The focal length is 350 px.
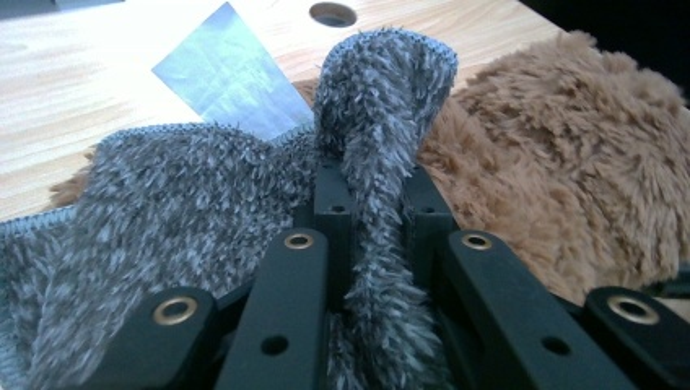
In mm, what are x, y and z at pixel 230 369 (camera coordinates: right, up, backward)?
(-16, -24, -48)

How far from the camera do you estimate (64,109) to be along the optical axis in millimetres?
241

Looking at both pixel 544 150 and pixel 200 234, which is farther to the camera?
pixel 544 150

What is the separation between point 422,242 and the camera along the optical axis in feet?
0.276

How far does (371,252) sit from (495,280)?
31mm

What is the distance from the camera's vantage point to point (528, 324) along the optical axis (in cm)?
5.5

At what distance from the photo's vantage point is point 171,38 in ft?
0.997

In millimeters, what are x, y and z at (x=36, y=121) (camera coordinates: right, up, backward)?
(-205, 49, -233)

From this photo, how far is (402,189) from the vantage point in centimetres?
9.5

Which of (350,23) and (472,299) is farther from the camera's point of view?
(350,23)

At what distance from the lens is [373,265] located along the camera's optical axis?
0.282 ft

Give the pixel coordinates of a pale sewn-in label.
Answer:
(231, 77)

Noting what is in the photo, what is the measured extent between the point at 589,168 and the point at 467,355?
14.0 cm

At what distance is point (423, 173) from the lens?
10.3cm

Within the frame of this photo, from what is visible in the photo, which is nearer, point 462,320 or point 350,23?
point 462,320

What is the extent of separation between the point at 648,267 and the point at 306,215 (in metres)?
0.162

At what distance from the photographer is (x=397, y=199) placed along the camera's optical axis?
93mm

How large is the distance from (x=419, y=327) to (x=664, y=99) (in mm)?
181
